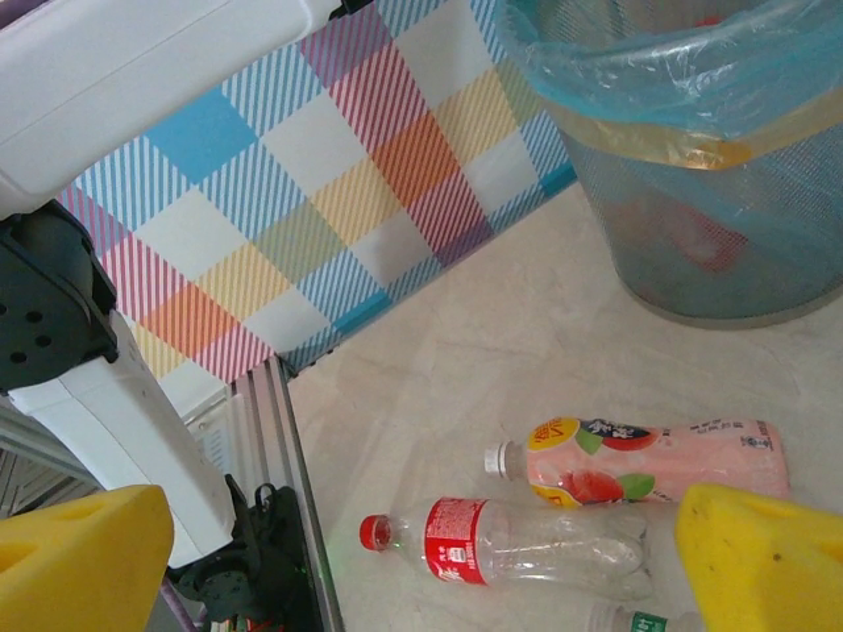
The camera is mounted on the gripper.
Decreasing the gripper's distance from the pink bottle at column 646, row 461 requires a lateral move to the right.
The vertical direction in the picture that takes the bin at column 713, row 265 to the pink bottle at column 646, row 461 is down.
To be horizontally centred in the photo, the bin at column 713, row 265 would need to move left.
